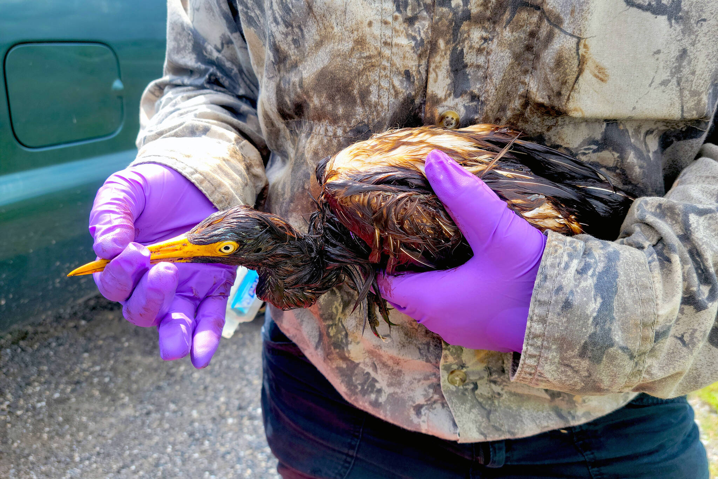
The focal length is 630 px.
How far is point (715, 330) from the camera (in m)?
0.41
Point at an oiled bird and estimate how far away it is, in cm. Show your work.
Location: (397, 214)
Edges: (69, 275), (604, 176)
Span in the image = √((604 − 69)² + (275 − 176)²) = 544 px
Physical span ≈ 39.3 cm
Depth = focal length × physical span / span in the image = 630 × 39.3 / 544 = 45.5 cm
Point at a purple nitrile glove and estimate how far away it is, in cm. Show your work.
Location: (158, 283)
Edges: (124, 169), (202, 366)
Span in the image = √((202 − 124)² + (366 − 169)²) = 212 px
Physical span ≈ 15.8 cm
Depth = focal length × physical span / span in the image = 630 × 15.8 / 212 = 47.0 cm
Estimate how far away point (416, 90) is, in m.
0.47
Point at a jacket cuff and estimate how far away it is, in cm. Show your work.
Location: (584, 321)
Edges: (569, 391), (607, 242)
Span in the image = √((607 − 569)² + (391 − 242)²) = 154 px
Physical span ≈ 9.8 cm
Depth = focal length × physical span / span in the image = 630 × 9.8 / 154 = 40.1 cm
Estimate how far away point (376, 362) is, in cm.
52.9
